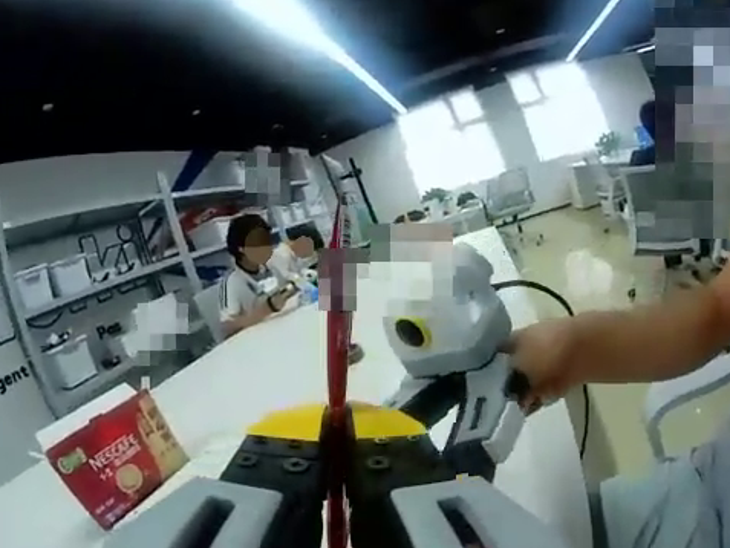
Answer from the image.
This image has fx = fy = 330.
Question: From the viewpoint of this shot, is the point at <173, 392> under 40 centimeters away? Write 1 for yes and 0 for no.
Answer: 0

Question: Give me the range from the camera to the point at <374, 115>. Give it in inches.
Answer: 197.3 inches

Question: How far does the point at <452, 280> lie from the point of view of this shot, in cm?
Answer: 19.2 centimeters

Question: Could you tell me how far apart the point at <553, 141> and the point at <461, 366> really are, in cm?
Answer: 564.8 centimeters

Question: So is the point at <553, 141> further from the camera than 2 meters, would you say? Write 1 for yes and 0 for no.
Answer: 1

